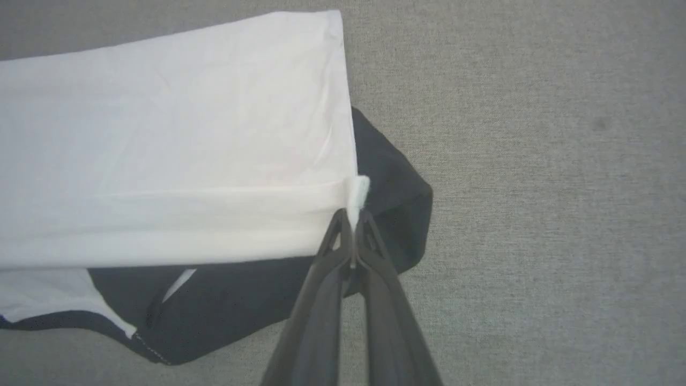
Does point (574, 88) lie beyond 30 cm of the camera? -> no
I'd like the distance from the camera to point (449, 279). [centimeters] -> It's roughly 14.4 cm from the lens.
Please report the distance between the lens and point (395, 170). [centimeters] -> 14.2 cm from the camera.
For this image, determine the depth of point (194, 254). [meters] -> I'd estimate 0.139 m.
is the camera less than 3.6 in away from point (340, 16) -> no
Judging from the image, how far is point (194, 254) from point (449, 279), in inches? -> The distance is about 5.4 in.
